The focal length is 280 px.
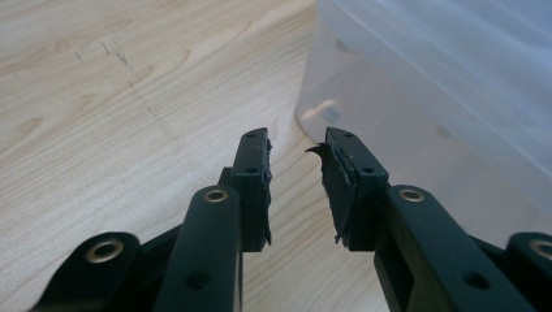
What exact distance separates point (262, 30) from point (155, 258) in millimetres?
230

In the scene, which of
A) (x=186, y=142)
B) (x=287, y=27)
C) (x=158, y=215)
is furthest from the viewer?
(x=287, y=27)

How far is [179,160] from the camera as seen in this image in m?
0.19

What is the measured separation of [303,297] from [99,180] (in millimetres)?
142

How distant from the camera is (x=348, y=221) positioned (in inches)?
3.35

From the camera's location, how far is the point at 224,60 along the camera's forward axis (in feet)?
0.75

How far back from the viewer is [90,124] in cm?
19.2

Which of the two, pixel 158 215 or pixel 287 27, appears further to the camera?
pixel 287 27

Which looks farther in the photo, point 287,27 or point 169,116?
point 287,27

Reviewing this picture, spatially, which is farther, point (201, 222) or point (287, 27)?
point (287, 27)

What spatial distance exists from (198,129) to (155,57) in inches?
3.03

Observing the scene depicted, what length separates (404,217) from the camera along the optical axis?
0.07 meters

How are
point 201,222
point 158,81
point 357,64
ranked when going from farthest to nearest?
point 158,81, point 357,64, point 201,222

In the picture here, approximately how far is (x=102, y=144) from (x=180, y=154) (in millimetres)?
52

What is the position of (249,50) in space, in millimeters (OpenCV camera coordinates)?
(-21, -89, 238)

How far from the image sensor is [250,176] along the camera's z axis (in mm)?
81

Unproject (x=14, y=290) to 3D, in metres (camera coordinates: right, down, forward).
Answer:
(-0.134, 0.070, 0.145)

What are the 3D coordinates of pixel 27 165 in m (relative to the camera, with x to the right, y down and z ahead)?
(-0.154, 0.007, 0.175)

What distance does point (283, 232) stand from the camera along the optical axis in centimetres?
17.1

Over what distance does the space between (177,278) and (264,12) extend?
0.861 ft

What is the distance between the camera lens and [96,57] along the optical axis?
0.22 meters

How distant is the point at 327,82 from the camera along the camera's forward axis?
6.38 inches

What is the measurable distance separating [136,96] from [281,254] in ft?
0.50
